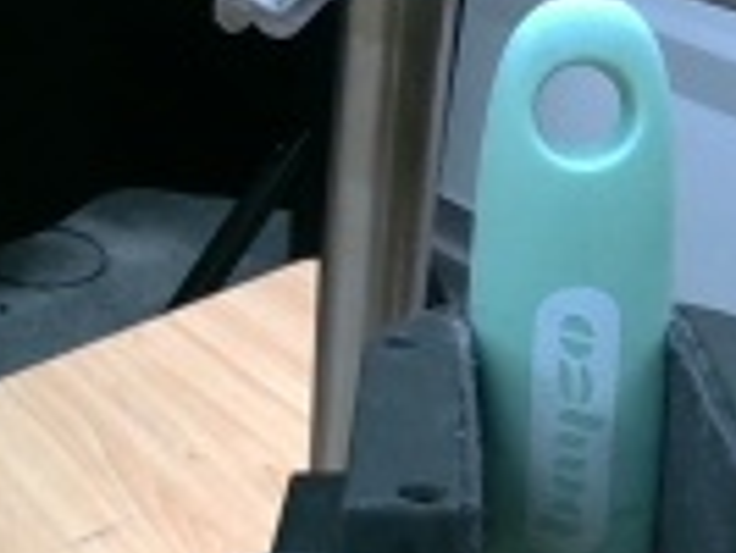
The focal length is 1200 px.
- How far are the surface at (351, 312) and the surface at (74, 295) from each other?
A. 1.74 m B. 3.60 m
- A
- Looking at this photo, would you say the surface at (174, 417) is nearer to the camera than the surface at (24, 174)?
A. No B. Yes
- B
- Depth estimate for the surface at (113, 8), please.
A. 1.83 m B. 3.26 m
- A
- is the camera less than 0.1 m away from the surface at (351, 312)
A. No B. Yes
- A
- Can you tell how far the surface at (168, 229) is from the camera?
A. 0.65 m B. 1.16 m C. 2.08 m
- C
